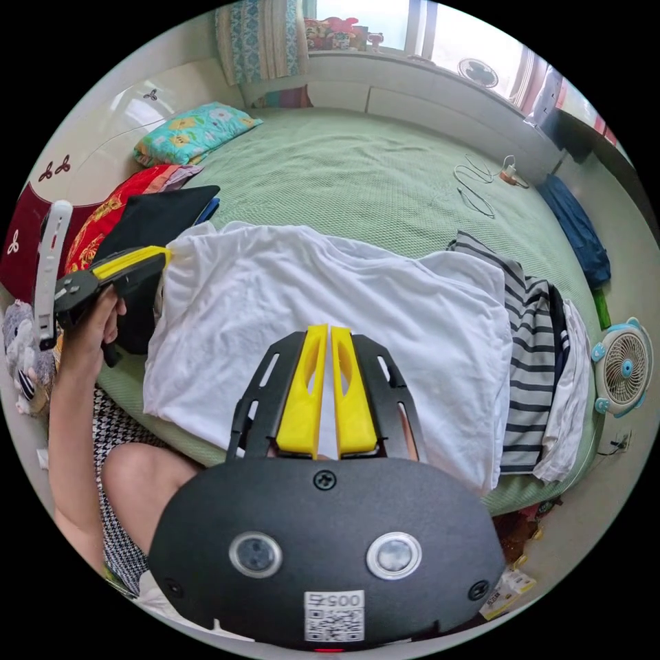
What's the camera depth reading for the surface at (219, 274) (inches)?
9.9 inches
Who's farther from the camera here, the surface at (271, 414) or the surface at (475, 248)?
the surface at (475, 248)
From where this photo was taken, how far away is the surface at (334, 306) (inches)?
9.5 inches
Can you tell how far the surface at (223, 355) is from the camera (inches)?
9.0 inches
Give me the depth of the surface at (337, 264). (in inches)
10.1 inches
